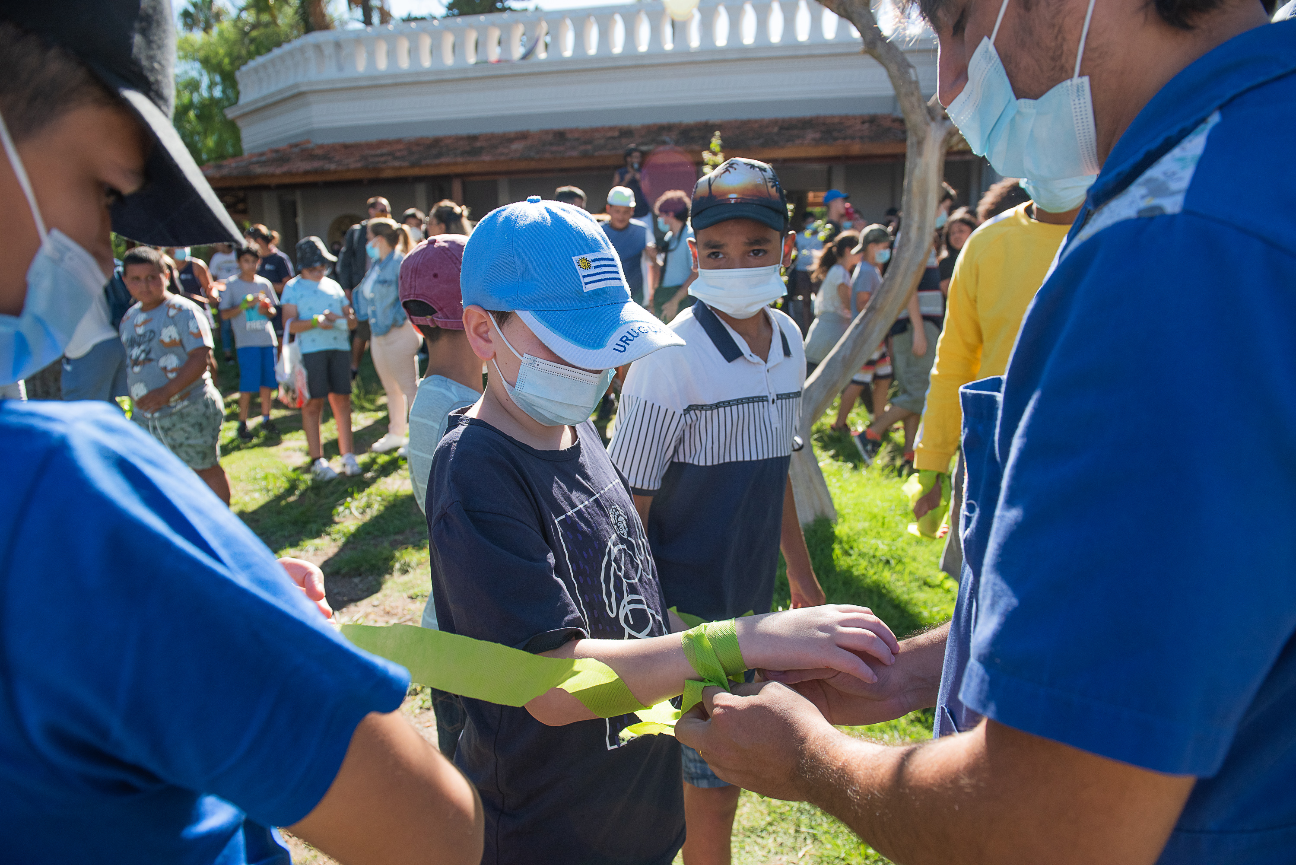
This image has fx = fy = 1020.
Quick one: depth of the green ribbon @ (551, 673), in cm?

90.6 cm

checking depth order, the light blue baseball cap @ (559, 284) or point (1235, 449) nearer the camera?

point (1235, 449)

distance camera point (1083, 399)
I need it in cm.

58.7 cm

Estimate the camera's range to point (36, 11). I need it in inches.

22.4 in

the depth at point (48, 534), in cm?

53.9 cm

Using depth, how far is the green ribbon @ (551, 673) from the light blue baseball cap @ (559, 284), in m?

0.374 m

